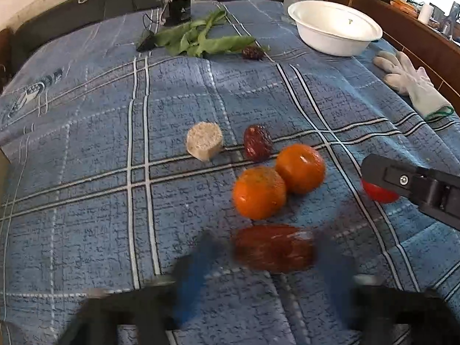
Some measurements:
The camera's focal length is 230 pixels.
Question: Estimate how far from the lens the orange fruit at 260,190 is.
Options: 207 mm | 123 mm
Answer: 123 mm

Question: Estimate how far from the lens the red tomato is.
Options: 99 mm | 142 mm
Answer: 142 mm

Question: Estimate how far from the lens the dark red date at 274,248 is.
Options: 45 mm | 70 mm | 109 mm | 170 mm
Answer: 109 mm

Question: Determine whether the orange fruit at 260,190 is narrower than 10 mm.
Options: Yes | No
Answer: No

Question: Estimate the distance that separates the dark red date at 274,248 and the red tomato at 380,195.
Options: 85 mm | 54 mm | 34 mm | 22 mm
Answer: 85 mm

